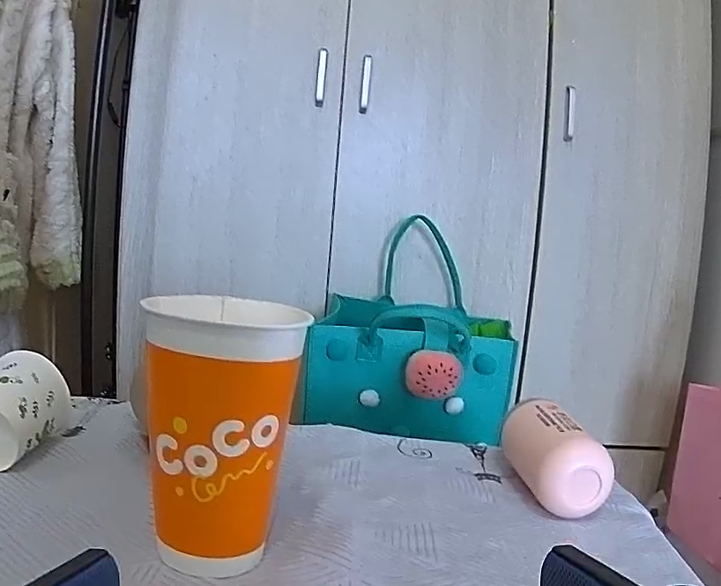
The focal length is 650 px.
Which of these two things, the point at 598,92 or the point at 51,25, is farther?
the point at 598,92

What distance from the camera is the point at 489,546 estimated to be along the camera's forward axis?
37.6cm

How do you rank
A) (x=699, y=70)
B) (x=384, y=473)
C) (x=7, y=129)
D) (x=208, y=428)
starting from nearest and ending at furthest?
(x=208, y=428) → (x=384, y=473) → (x=7, y=129) → (x=699, y=70)

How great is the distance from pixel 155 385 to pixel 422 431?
0.675 meters

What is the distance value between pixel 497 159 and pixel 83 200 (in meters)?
0.723

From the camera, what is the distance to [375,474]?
472mm

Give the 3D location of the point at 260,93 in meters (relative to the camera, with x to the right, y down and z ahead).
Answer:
(-0.160, -0.335, 1.050)

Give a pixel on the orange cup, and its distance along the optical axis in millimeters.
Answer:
[220, 444], 291 millimeters

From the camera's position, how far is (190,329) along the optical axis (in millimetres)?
281

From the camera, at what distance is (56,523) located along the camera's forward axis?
0.335 meters

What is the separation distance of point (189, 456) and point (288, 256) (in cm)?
80.0

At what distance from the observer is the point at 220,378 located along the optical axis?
285 millimetres

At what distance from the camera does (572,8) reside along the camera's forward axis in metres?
1.080

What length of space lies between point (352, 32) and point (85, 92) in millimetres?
484

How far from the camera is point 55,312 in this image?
1179 millimetres

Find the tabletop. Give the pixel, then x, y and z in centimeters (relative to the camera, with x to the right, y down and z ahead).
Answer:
[407, 583], at (2.6, 15.1, 32.0)

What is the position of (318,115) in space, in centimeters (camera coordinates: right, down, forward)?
(-6.6, -29.5, 106.2)

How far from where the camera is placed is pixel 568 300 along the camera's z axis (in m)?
1.135

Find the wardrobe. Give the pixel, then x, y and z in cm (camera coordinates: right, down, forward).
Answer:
(407, 55), at (8.2, -40.7, 106.5)

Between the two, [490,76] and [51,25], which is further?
[490,76]
